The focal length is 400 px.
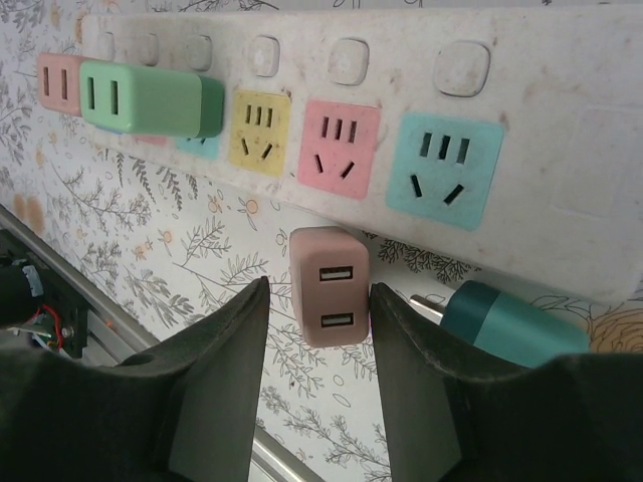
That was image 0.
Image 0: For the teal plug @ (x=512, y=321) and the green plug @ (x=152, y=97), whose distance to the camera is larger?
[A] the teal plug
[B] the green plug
B
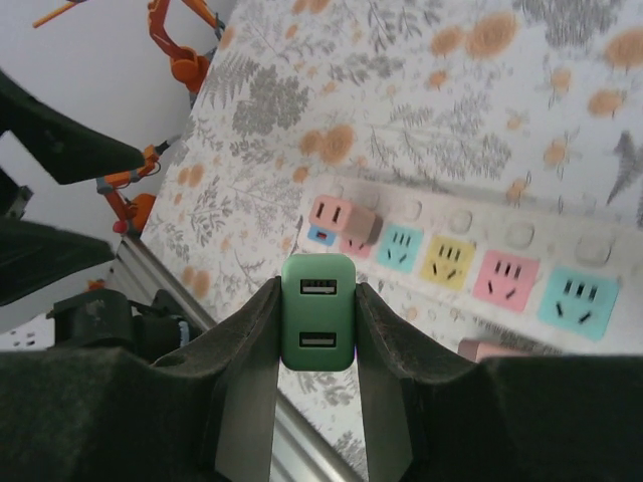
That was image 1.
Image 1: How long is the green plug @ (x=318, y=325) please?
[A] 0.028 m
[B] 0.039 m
B
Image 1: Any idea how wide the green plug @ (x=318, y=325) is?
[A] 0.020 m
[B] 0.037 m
A
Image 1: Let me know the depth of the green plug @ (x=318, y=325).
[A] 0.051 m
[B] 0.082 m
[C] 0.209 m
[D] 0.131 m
D
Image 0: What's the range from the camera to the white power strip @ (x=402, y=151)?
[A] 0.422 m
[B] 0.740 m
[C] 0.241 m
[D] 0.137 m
D
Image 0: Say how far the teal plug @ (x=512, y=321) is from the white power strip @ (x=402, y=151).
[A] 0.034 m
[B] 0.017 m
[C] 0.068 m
C
